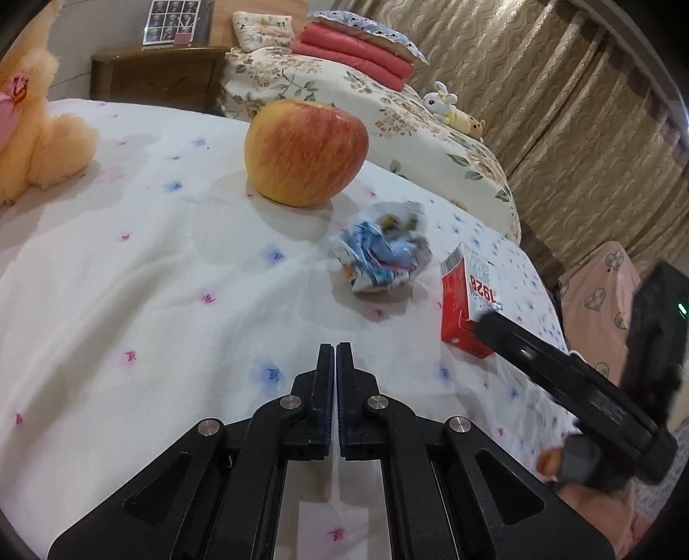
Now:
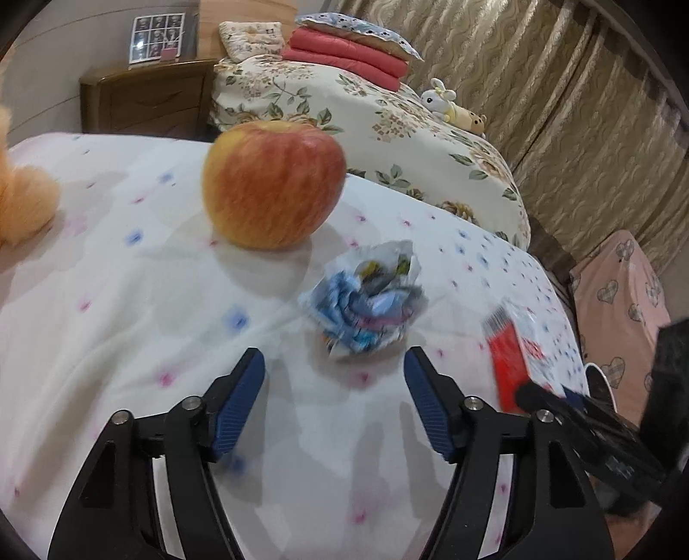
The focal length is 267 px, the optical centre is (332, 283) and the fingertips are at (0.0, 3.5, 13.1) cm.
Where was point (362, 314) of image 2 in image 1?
[379, 256]
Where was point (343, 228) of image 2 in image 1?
[357, 199]
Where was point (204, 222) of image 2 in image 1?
[239, 180]
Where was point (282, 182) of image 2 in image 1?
[323, 145]
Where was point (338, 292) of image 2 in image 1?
[361, 237]
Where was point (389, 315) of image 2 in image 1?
[400, 261]
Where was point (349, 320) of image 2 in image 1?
[370, 259]
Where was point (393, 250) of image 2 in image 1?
[406, 208]
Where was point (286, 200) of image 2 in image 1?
[324, 159]
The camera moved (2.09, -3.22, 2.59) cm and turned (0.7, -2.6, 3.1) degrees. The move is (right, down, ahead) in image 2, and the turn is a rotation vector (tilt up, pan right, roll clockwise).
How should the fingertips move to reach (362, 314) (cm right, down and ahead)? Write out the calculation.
Same point in image 1: (379, 256)
Lens distortion: small
Corrected for the turn = (379, 256) rotated by (-0.7, 2.6, -3.1) degrees = (390, 256)
Shift in y = 256 - 314 = -58 px
Pixels from centre = 256 - 283 = -27 px
Depth = (focal length * move down - pixels from centre * move ahead) / shift = (267 * (-3.22) - (-27) * 2.59) / (-58) = (-859.74 - (-69.93)) / (-58) = -789.81 / (-58) = 13.6 cm
Right of the camera = (x - centre x) * depth / focal length = (362 - 332) * 13.6 / 267 = 1.5 cm
Down from the camera = (y - centre y) * depth / focal length = (314 - 283) * 13.6 / 267 = 1.6 cm
Offset = (right, down, depth) - fingertips = (1.5, 1.6, 13.6) - (0.0, 3.5, 13.1) = (1.5, -1.9, 0.5) cm
Would the fingertips close on that exact spot? maybe
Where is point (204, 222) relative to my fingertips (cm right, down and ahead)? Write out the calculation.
Same point in image 1: (239, 180)
Lens distortion: significant, but it mostly cancels in the depth
Corrected for the turn = (239, 180) rotated by (-0.7, 2.6, -3.1) degrees = (248, 190)
Shift in x = 248 - 204 = 44 px
Pixels from centre = 248 - 332 = -84 px
Depth = (focal length * move right - pixels from centre * move ahead) / shift = (267 * 2.09 - (-84) * 2.59) / 44 = (558.03 - (-217.56)) / 44 = 775.59 / 44 = 17.6 cm
Right of the camera ~ -9.4 cm
Down from the camera ~ -4.4 cm
Offset = (right, down, depth) - fingertips = (-9.4, -4.4, 17.6) - (0.0, 3.5, 13.1) = (-9.4, -7.9, 4.5) cm
Would the fingertips close on that exact spot? no
